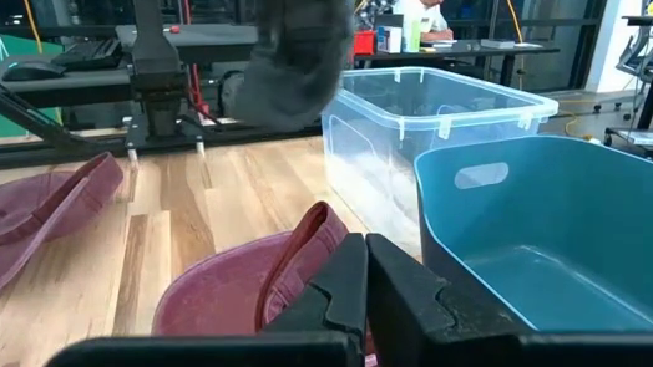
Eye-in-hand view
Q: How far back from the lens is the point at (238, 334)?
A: 30 centimeters
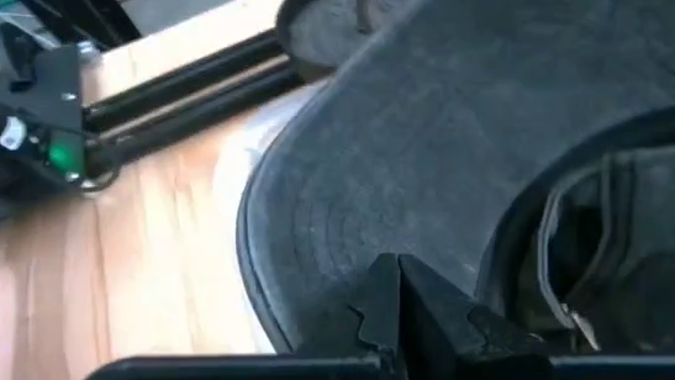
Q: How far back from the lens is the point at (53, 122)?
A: 37 centimeters
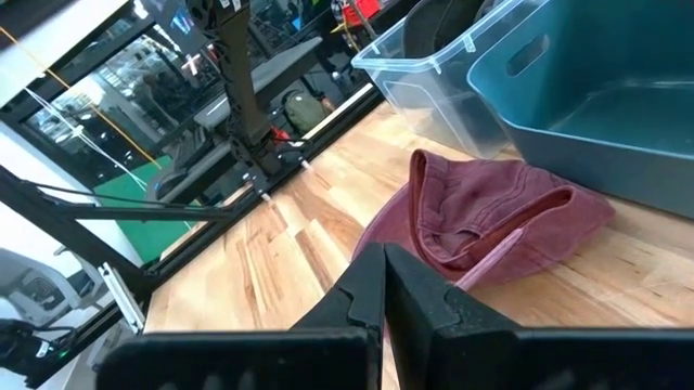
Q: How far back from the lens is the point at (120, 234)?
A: 312 centimeters
